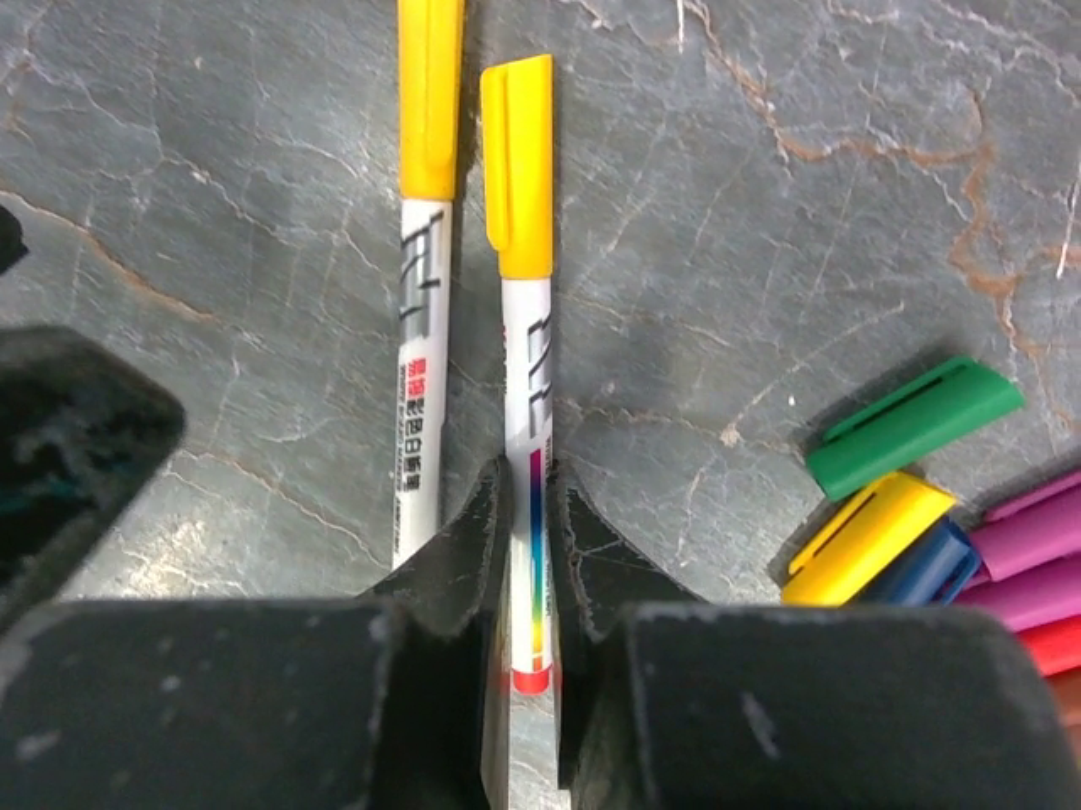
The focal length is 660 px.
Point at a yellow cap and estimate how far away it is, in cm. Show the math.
Pixel: (516, 91)
Opposite edges: (516, 63), (518, 279)
Span in pixels = sqrt((518 - 516)^2 + (279 - 63)^2) = 216 px
Actual span: about 3.9 cm
Distance from the camera = focal length * actual span / span in pixels = 660 * 3.9 / 216 = 11.9 cm
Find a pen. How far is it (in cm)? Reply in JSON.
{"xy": [423, 313], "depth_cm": 13.4}
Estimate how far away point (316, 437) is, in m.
0.15
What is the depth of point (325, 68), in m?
0.13
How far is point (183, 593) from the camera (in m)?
0.17
